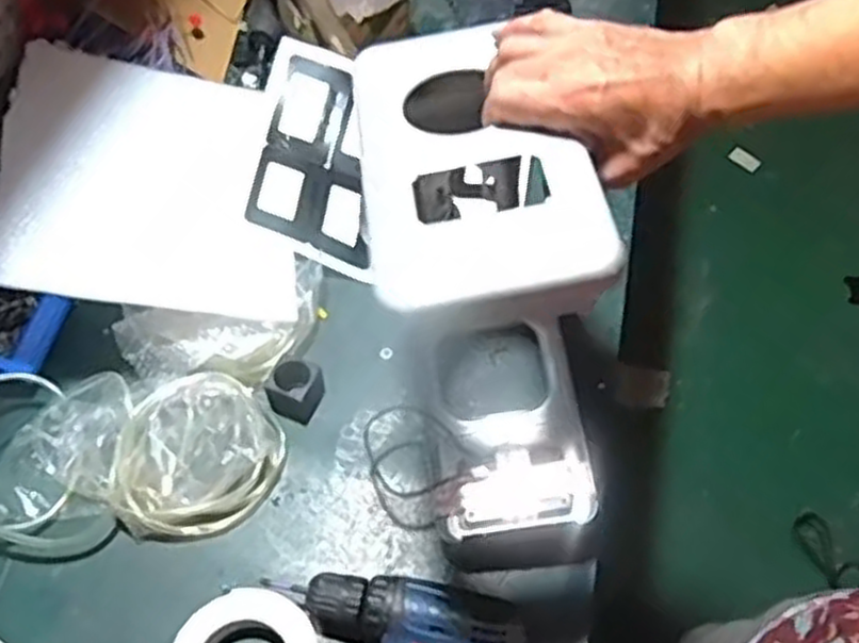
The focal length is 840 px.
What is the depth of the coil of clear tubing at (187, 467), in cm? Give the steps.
Edges: (116, 456), (285, 456)
Real span ≈ 15.7 cm
Span in the image = 285 − 116 = 169 px
Depth = focal length × real span ÷ span in the image = 840 × 15.7 ÷ 169 = 78.0 cm
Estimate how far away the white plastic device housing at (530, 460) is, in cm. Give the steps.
Edges: (530, 319), (555, 565)
Real span ≈ 23.2 cm
Span in the image = √((555 − 530)² + (565 − 319)²) = 247 px
Depth = focal length × real span ÷ span in the image = 840 × 23.2 ÷ 247 = 78.9 cm
